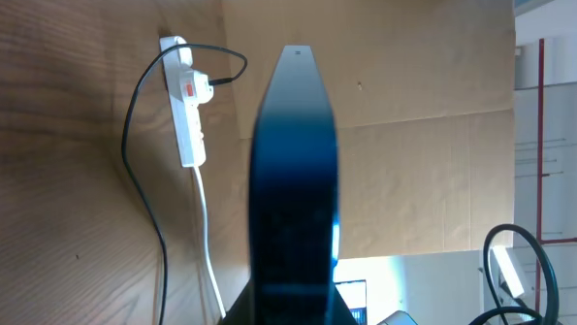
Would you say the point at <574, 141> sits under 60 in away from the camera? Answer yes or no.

no

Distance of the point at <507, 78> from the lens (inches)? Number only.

33.5

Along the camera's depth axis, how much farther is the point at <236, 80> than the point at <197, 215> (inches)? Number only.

14.7

